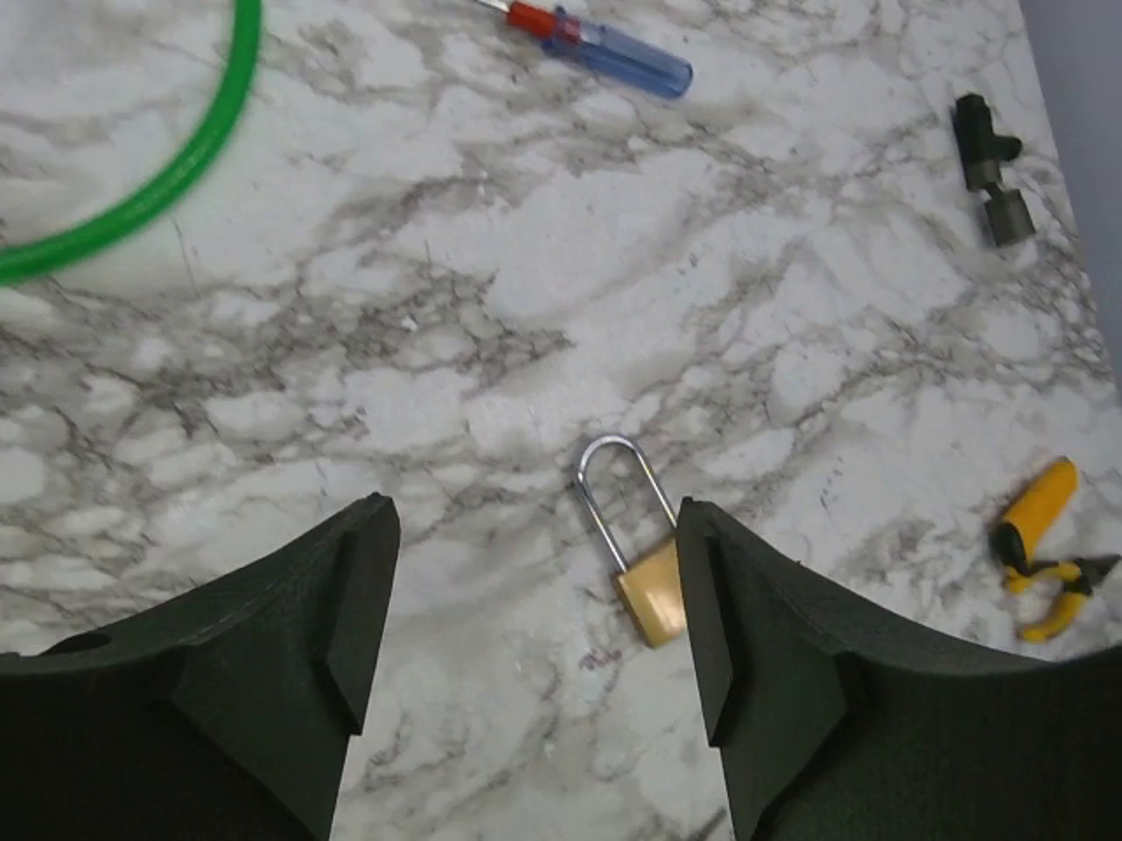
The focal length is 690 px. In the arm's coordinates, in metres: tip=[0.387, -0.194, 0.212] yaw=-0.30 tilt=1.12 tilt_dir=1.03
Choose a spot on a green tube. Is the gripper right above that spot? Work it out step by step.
Green tube: pixel (28, 261)
Going straight down, the gripper lands at: (367, 541)
Error right in the picture ≈ -0.140 m
Error up in the picture ≈ 0.106 m
Picture right, in the arm's axes = (cos(yaw), sin(yaw)) = (cos(-0.30), sin(-0.30)) = (0.955, -0.296)
Picture up, in the arm's axes = (-sin(yaw), cos(yaw)) = (0.296, 0.955)
Move = error right * picture right + error up * picture up = -0.140 * (0.955, -0.296) + 0.106 * (0.296, 0.955) = (-0.102, 0.143) m
Target = tip + move = (0.387, -0.194) + (-0.102, 0.143) = (0.285, -0.051) m
Distance to move = sqrt((-0.102)^2 + 0.143^2) = 0.176 m
Lined up (within 0.02 m)? 0.176 >= 0.02, so no
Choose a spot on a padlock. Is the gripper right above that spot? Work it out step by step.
Padlock: pixel (649, 586)
Going straight down, the gripper lands at: (367, 541)
Error right in the picture ≈ 0.146 m
Error up in the picture ≈ -0.021 m
Picture right, in the arm's axes = (cos(yaw), sin(yaw)) = (cos(-0.30), sin(-0.30)) = (0.955, -0.296)
Picture up, in the arm's axes = (-sin(yaw), cos(yaw)) = (0.296, 0.955)
Move = error right * picture right + error up * picture up = 0.146 * (0.955, -0.296) + (-0.021) * (0.296, 0.955) = (0.133, -0.063) m
Target = tip + move = (0.387, -0.194) + (0.133, -0.063) = (0.520, -0.257) m
Distance to move = sqrt(0.133^2 + (-0.063)^2) = 0.147 m
Lined up (within 0.02 m)? 0.147 >= 0.02, so no
